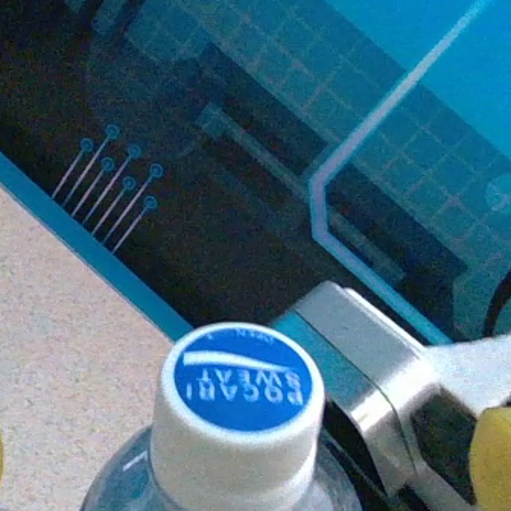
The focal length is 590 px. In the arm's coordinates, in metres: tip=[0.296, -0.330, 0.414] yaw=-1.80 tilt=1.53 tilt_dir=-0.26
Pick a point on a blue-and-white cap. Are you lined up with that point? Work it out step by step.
Blue-and-white cap: at (242, 390)
Spot straight below the gripper: (234, 435)
Gap right in the picture ≈ -0.009 m
Gap up in the picture ≈ -0.007 m (measured in the arm's xy plane; from this camera angle, the point appears above the landing spot)
Picture right, in the arm's axes = (cos(yaw), sin(yaw)) = (cos(-1.80), sin(-1.80)) = (-0.227, -0.974)
Picture up, in the arm's axes = (-sin(yaw), cos(yaw)) = (0.974, -0.227)
Move = gap right · picture right + gap up · picture up = -0.009 · (-0.227, -0.974) + (-0.007) · (0.974, -0.227) = (-0.005, 0.010) m
Target = tip + move = (0.296, -0.330) + (-0.005, 0.010) = (0.291, -0.320) m
Distance to move = √((-0.005)² + 0.010²) = 0.011 m
Lined up (within 0.02 m)? 0.011 < 0.02, so yes
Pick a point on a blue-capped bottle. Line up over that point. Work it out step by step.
Blue-capped bottle: at (228, 493)
Spot straight below the gripper: (234, 435)
Gap right in the picture ≈ -0.003 m
Gap up in the picture ≈ -0.014 m
Picture right, in the arm's axes = (cos(yaw), sin(yaw)) = (cos(-1.80), sin(-1.80)) = (-0.227, -0.974)
Picture up, in the arm's axes = (-sin(yaw), cos(yaw)) = (0.974, -0.227)
Move = gap right · picture right + gap up · picture up = -0.003 · (-0.227, -0.974) + (-0.014) · (0.974, -0.227) = (-0.013, 0.006) m
Target = tip + move = (0.296, -0.330) + (-0.013, 0.006) = (0.283, -0.324) m
Distance to move = √((-0.013)² + 0.006²) = 0.014 m
Already lined up (within 0.02 m)? 0.014 < 0.02, so yes
